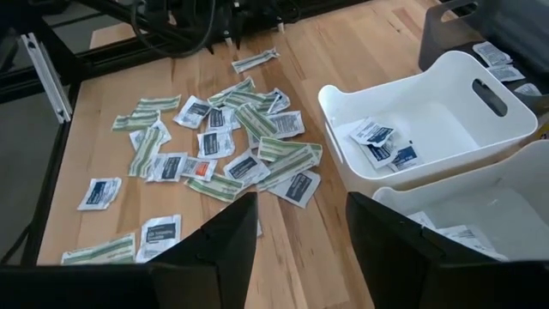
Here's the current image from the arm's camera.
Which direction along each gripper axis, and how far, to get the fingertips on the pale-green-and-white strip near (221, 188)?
8.7 centimetres to the left, 11.4 centimetres down and 23.0 centimetres forward.

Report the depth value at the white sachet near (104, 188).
39.4 centimetres.

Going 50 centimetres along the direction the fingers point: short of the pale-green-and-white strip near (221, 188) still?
Nope.

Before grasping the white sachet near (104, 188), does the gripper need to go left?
Yep.

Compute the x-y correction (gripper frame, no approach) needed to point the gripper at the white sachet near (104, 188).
26.2 centimetres to the left and 12.8 centimetres down.

